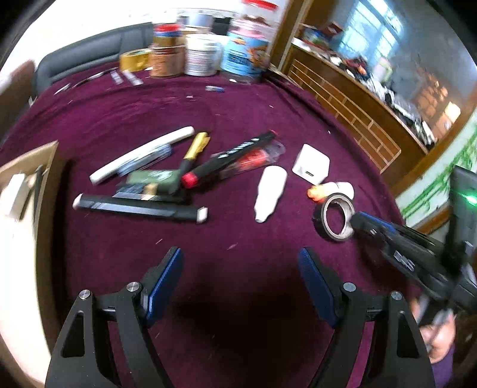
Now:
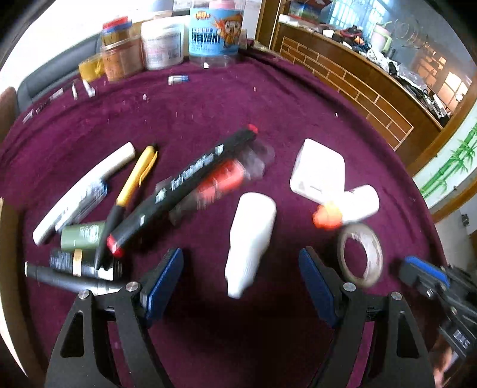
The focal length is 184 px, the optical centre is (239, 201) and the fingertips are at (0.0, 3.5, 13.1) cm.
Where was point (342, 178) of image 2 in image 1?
[327, 169]
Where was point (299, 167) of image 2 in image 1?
[298, 159]
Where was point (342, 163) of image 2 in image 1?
[328, 162]
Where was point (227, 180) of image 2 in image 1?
[256, 159]
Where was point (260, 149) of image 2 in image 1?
[276, 146]
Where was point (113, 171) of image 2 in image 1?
[175, 141]
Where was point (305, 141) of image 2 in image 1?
[304, 145]
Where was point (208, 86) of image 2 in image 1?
[236, 98]
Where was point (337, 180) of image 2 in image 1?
[323, 170]
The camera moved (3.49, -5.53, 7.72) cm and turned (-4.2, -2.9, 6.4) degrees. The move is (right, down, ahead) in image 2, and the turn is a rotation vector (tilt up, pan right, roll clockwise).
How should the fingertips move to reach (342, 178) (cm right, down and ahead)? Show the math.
In image 1: (327, 169)
Lens distortion: too large to triangulate
Depth by eye ≈ 14.6 cm
Right of the camera ≈ 9.2 cm
Down from the camera ≈ -2.1 cm
From the fingertips = (right, down, depth) - fingertips = (9.2, -2.1, 14.6) - (0.0, 3.5, 13.1) = (9.2, -5.6, 1.5) cm
Between the fingers? no
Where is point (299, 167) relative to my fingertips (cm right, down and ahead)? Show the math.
In image 1: (298, 159)
Lens distortion: too large to triangulate
Depth by eye ≈ 14.3 cm
Right of the camera ≈ 4.9 cm
Down from the camera ≈ -2.8 cm
From the fingertips = (right, down, depth) - fingertips = (4.9, -2.8, 14.3) - (0.0, 3.5, 13.1) = (4.9, -6.3, 1.2) cm
Between the fingers? no
